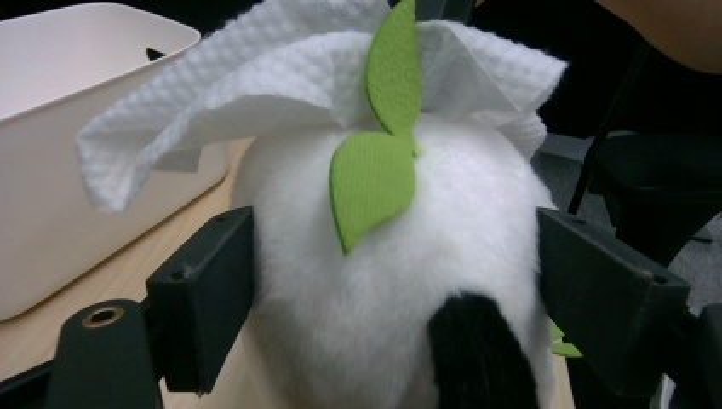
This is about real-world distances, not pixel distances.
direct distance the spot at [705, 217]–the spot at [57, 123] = 59.5 cm
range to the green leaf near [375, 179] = 7.7 cm
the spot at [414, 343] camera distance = 7.1 cm
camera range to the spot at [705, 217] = 39.6 cm
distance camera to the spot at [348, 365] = 7.3 cm
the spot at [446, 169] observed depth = 8.5 cm
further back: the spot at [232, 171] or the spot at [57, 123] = the spot at [232, 171]
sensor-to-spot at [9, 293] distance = 26.4 cm
